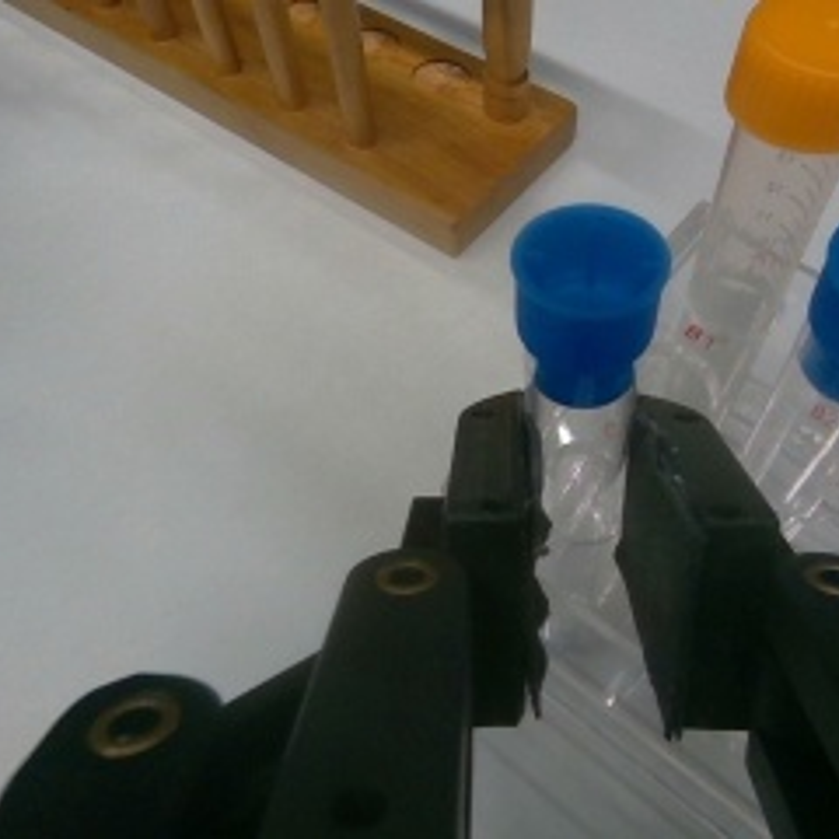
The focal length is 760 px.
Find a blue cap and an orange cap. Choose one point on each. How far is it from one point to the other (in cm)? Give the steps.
Blue cap: at (592, 256), depth ≈ 6.8 cm
Orange cap: at (826, 54), depth ≈ 9.1 cm
Gap across the image ≈ 4.3 cm
Depth gap = 9.1 − 6.8 = 2.3 cm
Distance = √(gap across the image² + depth gap²) = √(4.3² + 2.3²) = 4.9 cm
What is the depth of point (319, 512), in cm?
18.8
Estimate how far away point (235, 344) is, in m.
0.213
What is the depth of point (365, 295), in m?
0.224
